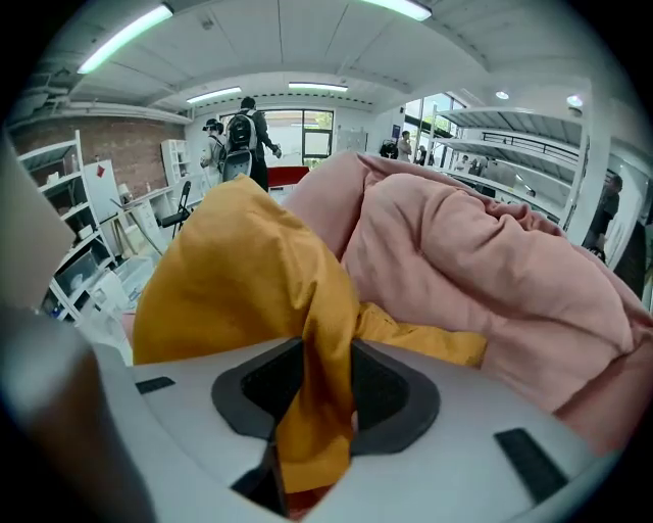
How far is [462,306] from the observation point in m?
0.115

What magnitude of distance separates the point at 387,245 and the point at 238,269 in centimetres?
16.3

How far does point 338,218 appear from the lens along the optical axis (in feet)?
0.823

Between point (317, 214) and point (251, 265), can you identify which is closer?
point (251, 265)

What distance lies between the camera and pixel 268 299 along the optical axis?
120 millimetres

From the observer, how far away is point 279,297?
4.80 inches

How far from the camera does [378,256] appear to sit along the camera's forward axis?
0.619 feet

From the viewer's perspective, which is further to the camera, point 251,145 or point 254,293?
point 251,145

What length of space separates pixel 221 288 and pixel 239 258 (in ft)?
0.101

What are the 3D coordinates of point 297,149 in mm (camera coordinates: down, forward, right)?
(-3328, 3869, -865)

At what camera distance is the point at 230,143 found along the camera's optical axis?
1163mm

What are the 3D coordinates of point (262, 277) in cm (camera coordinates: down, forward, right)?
(1.1, 12.4, -5.4)

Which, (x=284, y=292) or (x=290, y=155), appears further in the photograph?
(x=290, y=155)

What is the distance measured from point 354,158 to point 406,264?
232 mm

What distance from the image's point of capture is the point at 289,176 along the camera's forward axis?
227.0cm

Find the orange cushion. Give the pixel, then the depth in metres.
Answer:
(236, 276), 0.121 metres

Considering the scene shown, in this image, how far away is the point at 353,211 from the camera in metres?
0.248

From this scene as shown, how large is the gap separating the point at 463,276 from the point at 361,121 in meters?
5.320
